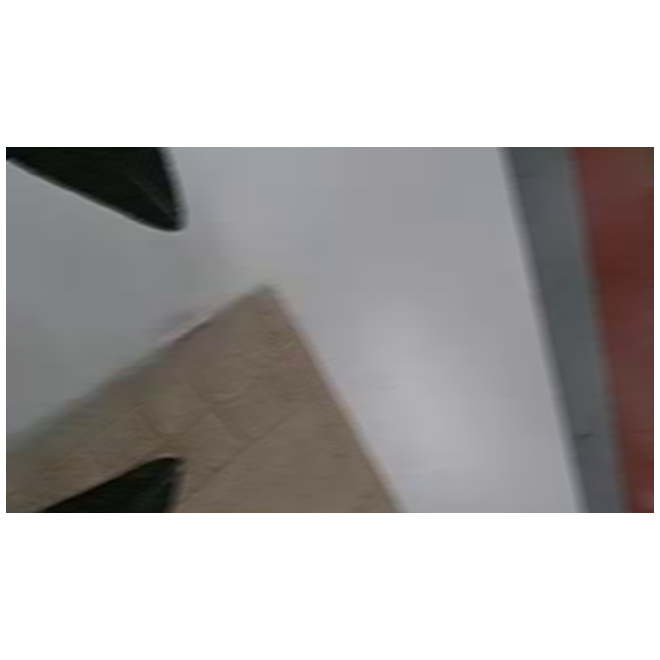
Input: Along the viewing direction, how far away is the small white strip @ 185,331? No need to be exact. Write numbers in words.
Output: Twenty-five centimetres
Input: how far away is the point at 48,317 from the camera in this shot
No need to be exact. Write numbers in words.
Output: Twenty-two centimetres
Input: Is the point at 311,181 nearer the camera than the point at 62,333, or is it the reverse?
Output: The point at 62,333
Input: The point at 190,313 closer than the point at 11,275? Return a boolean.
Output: False
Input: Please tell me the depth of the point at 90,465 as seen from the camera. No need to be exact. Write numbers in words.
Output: Twenty-three centimetres
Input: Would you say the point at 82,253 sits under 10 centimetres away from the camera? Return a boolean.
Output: False
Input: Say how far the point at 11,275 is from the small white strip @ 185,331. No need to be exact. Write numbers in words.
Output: Eight centimetres
